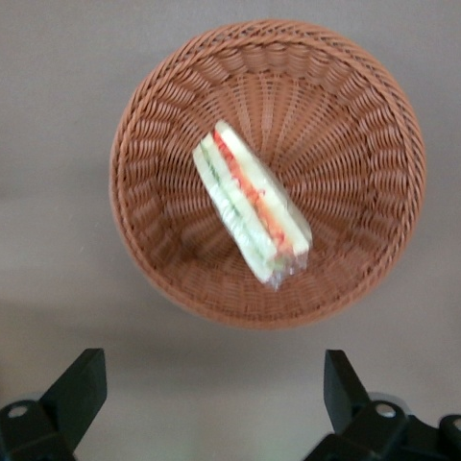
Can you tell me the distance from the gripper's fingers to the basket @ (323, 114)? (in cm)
27.3 cm

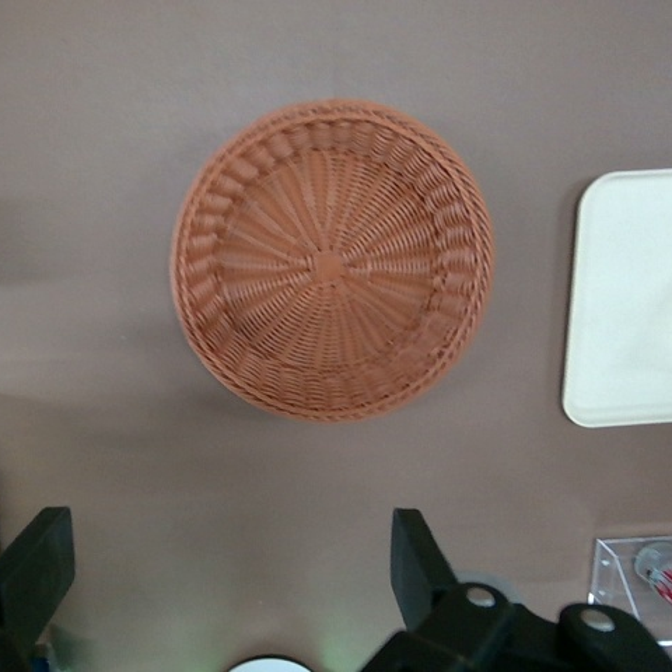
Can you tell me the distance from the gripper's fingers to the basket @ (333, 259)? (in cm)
40.2 cm

